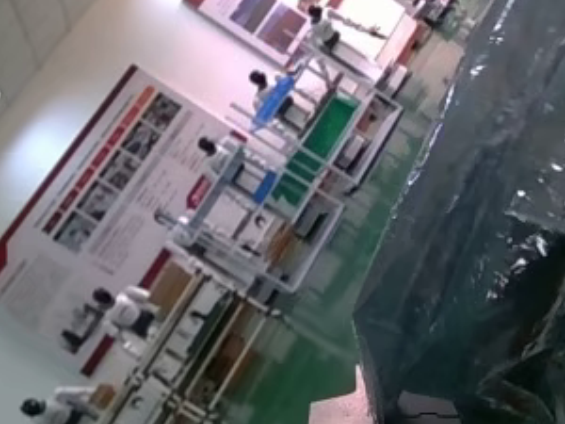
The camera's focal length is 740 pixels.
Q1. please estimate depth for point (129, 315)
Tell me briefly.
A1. From the lens, point (129, 315) is about 7.61 metres away.

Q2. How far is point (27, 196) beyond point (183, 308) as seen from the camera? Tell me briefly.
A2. Along the optical axis, point (27, 196) is offset behind point (183, 308) by 1.29 metres.

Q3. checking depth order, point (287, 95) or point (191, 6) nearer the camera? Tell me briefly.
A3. Between point (287, 95) and point (191, 6), the one closer to the camera is point (287, 95).

